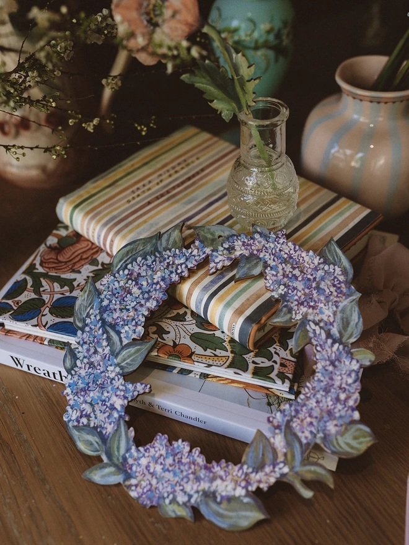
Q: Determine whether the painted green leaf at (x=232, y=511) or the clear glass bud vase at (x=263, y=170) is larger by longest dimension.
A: The clear glass bud vase.
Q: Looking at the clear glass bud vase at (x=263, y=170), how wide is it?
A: 4.6 cm.
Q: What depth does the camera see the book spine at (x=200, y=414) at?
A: 53.9 cm.
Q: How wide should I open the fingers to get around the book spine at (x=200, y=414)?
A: 2.2 cm.
